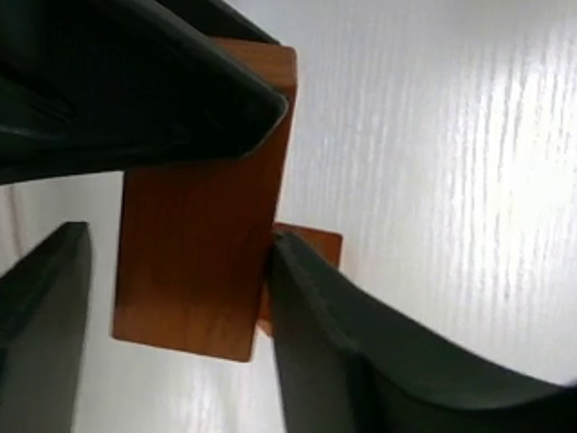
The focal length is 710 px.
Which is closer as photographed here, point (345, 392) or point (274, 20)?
point (345, 392)

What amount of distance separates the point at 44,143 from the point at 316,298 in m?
0.052

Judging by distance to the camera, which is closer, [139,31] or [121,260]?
[139,31]

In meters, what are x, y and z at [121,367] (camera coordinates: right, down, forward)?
(-0.086, 0.077, 0.364)

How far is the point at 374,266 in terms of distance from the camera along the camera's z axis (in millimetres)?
302

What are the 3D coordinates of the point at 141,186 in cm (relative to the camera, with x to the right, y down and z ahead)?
(-2.7, -0.5, 13.0)

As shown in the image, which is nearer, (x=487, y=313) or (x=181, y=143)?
(x=181, y=143)

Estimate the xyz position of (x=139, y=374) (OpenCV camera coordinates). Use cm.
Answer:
(-7.6, 8.0, 36.3)

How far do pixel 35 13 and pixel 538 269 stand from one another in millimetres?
230

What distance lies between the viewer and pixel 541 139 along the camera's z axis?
263 millimetres

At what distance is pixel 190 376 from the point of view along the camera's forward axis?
0.355 m

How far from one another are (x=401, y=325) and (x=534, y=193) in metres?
0.193

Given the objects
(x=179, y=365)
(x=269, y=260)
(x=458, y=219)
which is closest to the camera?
(x=269, y=260)

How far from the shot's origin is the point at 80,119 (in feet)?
0.375

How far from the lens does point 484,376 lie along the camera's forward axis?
0.077 metres

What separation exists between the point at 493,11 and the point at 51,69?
18.1cm

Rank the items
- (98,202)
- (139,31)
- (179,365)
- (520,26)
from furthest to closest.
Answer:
1. (179,365)
2. (98,202)
3. (520,26)
4. (139,31)

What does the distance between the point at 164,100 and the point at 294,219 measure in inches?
7.48

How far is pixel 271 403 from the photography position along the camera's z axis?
13.70 inches

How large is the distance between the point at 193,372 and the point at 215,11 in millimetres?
241

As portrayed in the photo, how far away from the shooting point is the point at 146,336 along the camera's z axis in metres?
0.143

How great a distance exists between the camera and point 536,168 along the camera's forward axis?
0.268 metres

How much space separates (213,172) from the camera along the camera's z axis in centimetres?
12.9
